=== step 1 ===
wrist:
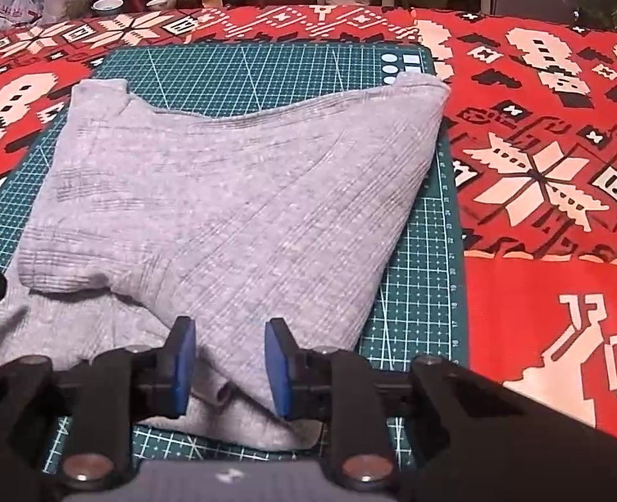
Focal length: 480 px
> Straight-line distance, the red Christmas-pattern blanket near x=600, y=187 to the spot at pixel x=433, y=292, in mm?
About 149 mm.
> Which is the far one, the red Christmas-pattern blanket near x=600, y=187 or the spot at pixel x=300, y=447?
The red Christmas-pattern blanket near x=600, y=187.
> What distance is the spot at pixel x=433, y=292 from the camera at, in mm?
About 225 mm.
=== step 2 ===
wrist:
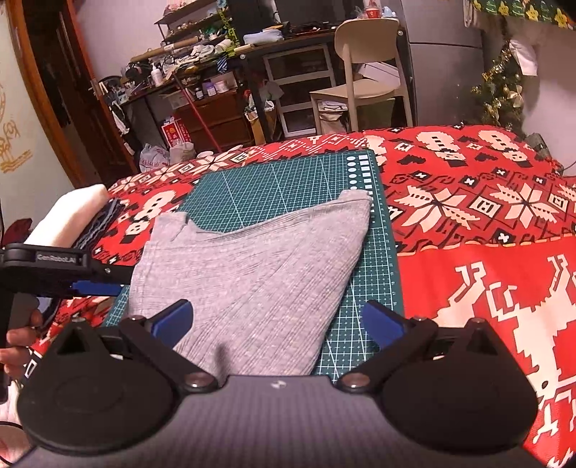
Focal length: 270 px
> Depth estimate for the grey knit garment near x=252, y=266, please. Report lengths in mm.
About 232 mm.
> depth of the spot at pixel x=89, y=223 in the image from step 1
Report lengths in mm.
About 226 mm.
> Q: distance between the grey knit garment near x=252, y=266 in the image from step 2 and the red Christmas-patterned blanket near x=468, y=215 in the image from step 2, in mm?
About 230 mm.
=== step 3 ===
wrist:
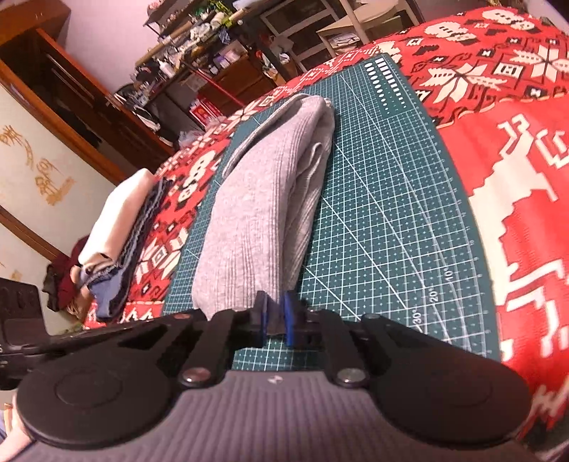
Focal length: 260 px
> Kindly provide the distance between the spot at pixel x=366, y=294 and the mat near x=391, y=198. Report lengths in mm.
About 71 mm.
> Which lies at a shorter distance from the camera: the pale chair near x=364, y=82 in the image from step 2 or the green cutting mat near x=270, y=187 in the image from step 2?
The green cutting mat.
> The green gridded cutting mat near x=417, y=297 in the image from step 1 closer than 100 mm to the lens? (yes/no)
No.
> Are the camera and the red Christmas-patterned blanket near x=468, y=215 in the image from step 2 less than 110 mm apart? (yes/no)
No.
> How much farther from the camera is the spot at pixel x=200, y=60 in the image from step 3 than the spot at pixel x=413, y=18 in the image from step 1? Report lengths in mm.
1122 mm.
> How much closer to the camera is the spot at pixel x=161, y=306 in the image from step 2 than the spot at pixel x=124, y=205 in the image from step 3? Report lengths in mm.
202 mm.
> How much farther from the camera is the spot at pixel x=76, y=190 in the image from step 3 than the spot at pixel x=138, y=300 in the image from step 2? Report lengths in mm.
1212 mm.
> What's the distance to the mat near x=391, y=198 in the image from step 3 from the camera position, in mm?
About 170 mm.
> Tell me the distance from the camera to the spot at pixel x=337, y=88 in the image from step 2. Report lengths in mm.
About 1127 mm.
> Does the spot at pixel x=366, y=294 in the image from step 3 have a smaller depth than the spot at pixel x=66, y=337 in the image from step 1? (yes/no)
Yes.
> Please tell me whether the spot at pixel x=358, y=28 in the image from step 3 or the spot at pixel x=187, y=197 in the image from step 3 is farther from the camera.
The spot at pixel x=358, y=28 in the image from step 3.
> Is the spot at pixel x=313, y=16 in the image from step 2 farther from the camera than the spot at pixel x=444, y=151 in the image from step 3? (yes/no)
Yes.
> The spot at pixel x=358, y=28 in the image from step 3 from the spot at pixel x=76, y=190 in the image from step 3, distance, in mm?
About 1880 mm.
